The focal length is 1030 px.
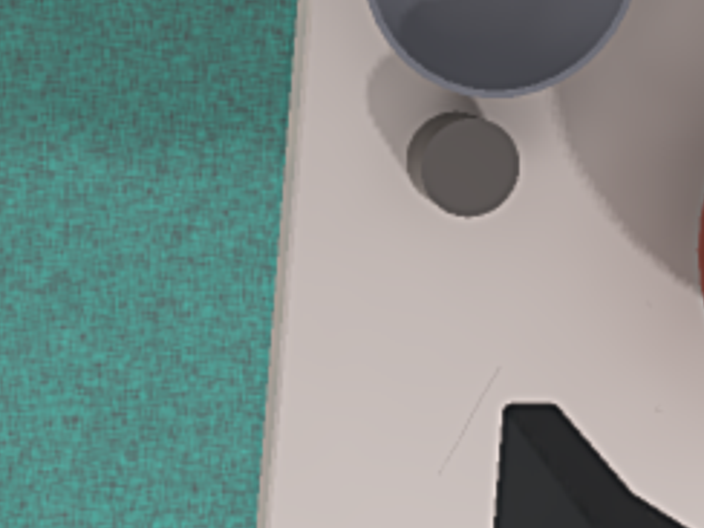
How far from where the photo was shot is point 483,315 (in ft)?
1.55

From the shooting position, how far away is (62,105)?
3.399 feet

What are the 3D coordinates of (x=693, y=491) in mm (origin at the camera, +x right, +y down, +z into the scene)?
(154, 103, 516)

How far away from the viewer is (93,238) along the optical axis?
42.51 inches

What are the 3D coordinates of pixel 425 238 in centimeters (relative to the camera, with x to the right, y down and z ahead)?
(3.1, -1.2, 45.8)

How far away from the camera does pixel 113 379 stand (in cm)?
112.5

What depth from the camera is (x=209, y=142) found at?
1079 mm

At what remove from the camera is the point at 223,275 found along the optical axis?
1.12 meters

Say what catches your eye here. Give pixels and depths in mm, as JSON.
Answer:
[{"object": "cylinder", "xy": [463, 163], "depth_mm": 428}]

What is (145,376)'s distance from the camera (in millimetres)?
1132

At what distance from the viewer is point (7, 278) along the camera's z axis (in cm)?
107.1
